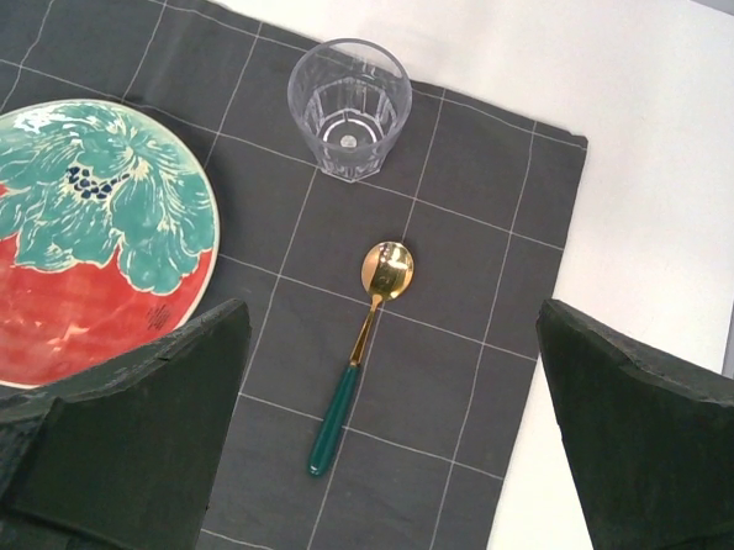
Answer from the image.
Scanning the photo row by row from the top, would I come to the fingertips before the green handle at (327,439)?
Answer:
Yes
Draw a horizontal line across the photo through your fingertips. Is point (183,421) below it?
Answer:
Yes
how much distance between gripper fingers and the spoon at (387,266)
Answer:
22.9 centimetres
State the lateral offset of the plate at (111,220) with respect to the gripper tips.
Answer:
Left by 22.0 centimetres
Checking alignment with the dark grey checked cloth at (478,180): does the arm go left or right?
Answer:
Right
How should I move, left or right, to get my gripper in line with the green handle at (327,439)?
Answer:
Left
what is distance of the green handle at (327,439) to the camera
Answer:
36.0 centimetres
